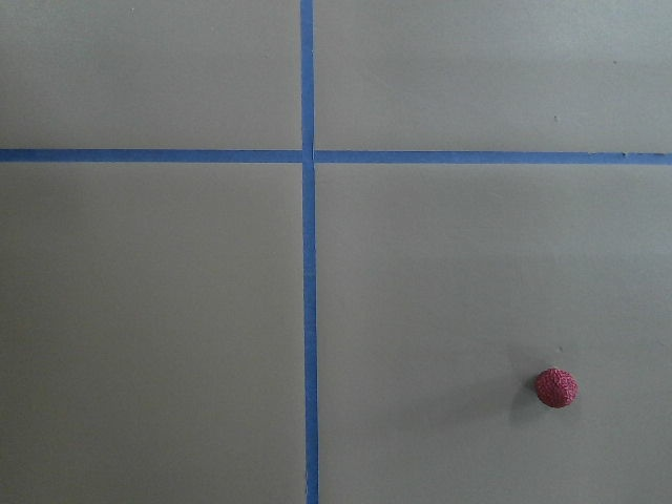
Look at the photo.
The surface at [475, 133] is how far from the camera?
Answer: 39.8 centimeters
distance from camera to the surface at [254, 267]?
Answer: 38.2 centimeters
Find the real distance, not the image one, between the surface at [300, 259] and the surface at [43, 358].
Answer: 20.8 centimeters
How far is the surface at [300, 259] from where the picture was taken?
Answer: 38.5 centimeters
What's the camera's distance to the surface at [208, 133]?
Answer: 38.0 centimeters
